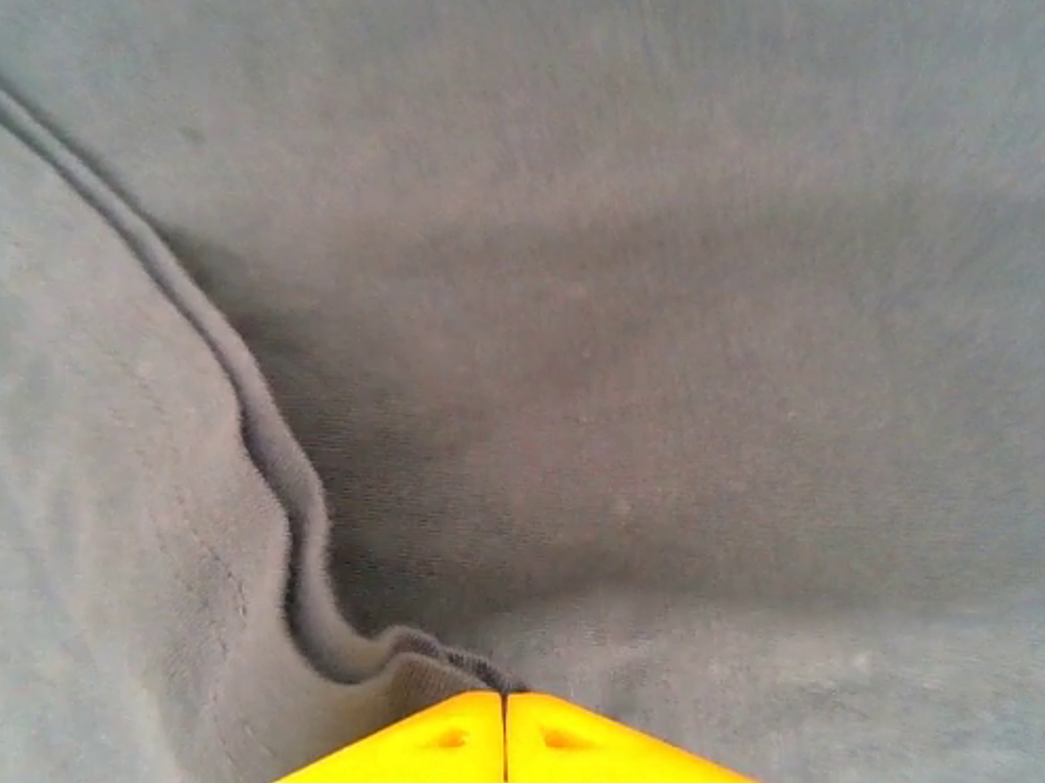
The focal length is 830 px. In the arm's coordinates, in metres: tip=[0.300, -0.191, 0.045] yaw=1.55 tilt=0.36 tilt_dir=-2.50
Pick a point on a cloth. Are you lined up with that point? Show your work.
Cloth: at (702, 285)
Spot straight below the gripper: (552, 631)
Offset right in the image ≈ 0.020 m
Offset up in the image ≈ 0.050 m
Image right, in the arm's axes = (cos(yaw), sin(yaw)) = (cos(1.55), sin(1.55)) = (0.021, 1.000)
Image up, in the arm's axes = (-sin(yaw), cos(yaw)) = (-1.000, 0.021)
Move = offset right × image right + offset up × image up = 0.020 × (0.021, 1.000) + 0.050 × (-1.000, 0.021) = (-0.050, 0.021) m
Target = tip + move = (0.300, -0.191) + (-0.050, 0.021) = (0.250, -0.170) m
Distance to move = √((-0.050)² + 0.021²) = 0.054 m
Lined up (within 0.02 m)? 0.054 ≥ 0.02, so no
